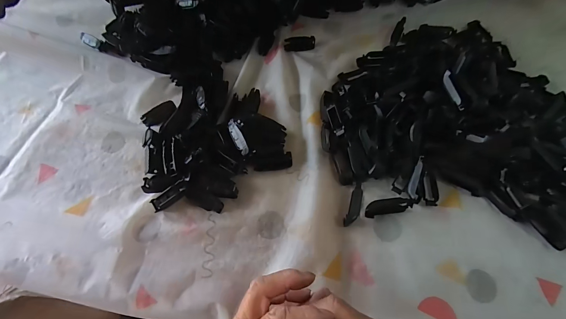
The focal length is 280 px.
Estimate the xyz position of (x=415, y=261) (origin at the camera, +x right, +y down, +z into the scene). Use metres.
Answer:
(0.146, 0.113, 0.313)

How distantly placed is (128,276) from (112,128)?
0.666 ft

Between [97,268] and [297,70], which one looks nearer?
[97,268]

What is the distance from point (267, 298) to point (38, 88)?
462mm

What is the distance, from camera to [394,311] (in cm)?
29.0

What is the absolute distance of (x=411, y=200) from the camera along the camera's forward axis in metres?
0.34

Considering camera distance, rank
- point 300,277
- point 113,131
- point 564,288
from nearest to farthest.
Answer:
1. point 300,277
2. point 564,288
3. point 113,131

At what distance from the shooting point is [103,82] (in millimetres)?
429

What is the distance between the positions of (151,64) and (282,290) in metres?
0.38

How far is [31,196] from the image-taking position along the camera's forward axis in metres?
0.35

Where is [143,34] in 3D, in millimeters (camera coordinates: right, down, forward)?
(-212, -191, 432)

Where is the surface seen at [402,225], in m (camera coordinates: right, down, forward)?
(0.139, 0.077, 0.331)

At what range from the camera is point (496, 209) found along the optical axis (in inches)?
13.21

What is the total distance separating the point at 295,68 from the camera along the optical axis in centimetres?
44.3

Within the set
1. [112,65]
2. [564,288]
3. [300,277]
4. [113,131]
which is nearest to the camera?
[300,277]

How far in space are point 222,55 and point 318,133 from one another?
0.20 metres

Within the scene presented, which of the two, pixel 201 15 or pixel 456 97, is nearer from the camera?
pixel 456 97

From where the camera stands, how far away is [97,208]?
343 mm

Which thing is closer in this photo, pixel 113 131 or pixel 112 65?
pixel 113 131

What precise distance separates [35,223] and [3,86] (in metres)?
0.24

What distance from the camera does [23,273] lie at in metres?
0.31

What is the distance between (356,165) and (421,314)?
0.17m

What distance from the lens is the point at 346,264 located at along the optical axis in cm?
31.2
